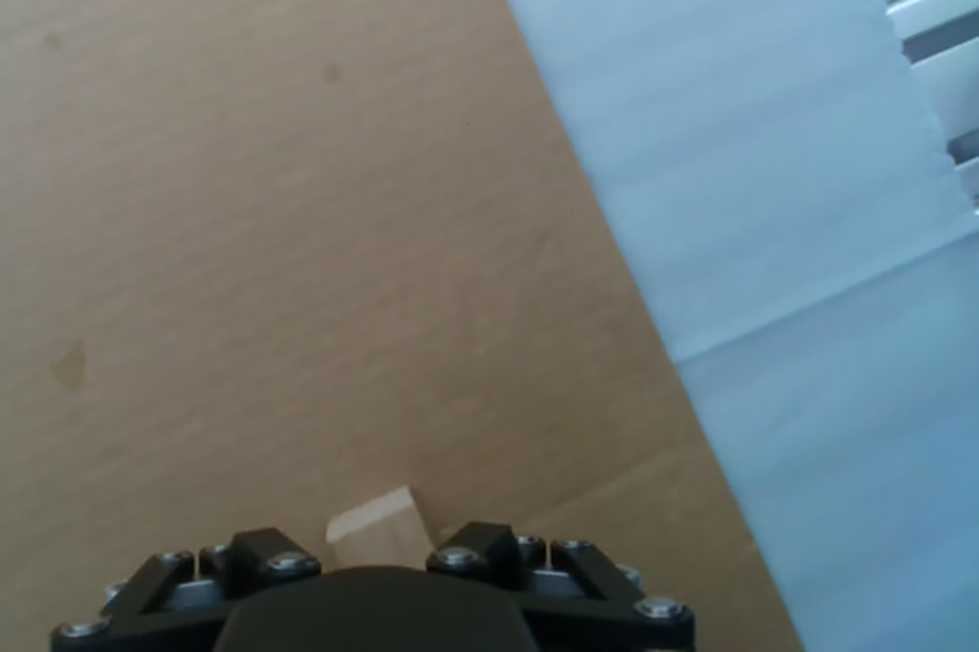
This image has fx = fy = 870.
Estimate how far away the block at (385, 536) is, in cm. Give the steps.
Physical span: about 2.8 cm
Edge pixels: (336, 557), (424, 521)
Span in pixels = sqrt((424 - 336)^2 + (557 - 521)^2) = 95 px
Depth = focal length * physical span / span in pixels = 870 * 2.8 / 95 = 25.6 cm
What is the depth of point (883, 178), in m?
0.31
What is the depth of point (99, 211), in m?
0.29
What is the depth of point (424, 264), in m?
0.30
